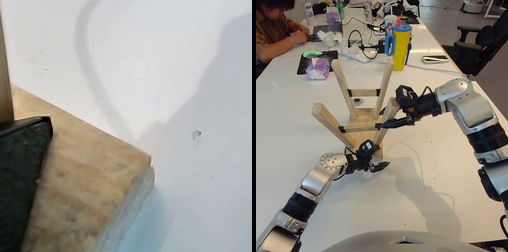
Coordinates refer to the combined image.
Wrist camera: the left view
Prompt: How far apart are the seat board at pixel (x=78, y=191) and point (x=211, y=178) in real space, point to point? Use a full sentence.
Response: A string stretched from the seat board at pixel (x=78, y=191) to point (x=211, y=178) would measure 5.0 cm.

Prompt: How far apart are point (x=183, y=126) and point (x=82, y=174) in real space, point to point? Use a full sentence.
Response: A string stretched from point (x=183, y=126) to point (x=82, y=174) would measure 5.2 cm.

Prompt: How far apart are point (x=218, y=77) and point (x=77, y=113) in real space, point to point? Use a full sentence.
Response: A string stretched from point (x=218, y=77) to point (x=77, y=113) would measure 6.4 cm.

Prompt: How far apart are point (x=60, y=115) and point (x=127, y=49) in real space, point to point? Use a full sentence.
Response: A string stretched from point (x=60, y=115) to point (x=127, y=49) would measure 6.2 cm.

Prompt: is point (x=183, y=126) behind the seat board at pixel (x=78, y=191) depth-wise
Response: Yes

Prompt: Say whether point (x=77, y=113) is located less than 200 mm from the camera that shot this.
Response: Yes

